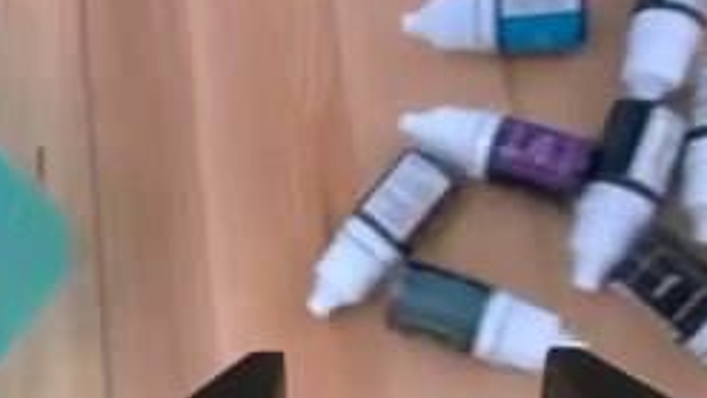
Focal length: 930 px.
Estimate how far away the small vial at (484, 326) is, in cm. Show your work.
Real size ≈ 1.6 cm
Opposite edges: (474, 356), (496, 291)
Apparent size = √((496 - 474)² + (356 - 291)²) = 69 px
Depth = focal length × real size / apparent size = 930 × 1.6 / 69 = 21.6 cm
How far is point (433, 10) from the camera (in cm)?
24.8
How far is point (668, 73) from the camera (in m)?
0.229
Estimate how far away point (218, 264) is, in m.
0.257
